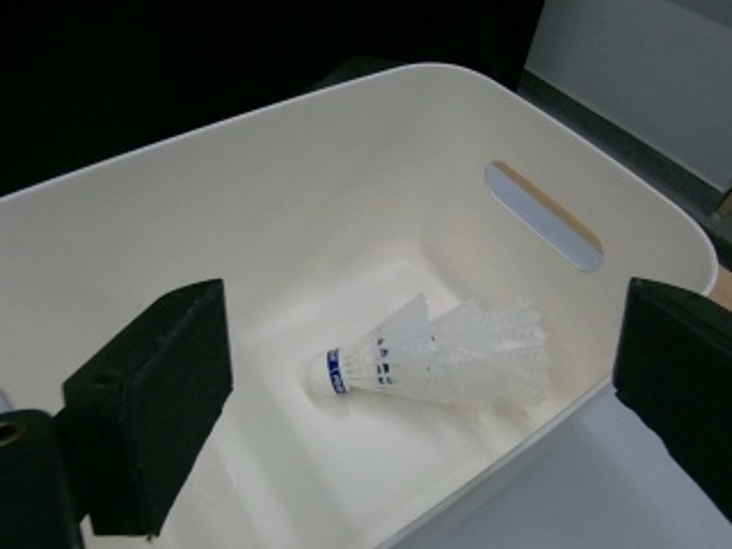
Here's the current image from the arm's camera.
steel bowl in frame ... no
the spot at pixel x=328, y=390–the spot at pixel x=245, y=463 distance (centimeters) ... 5.8
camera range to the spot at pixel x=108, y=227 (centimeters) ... 22.4
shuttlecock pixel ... x=433, y=353
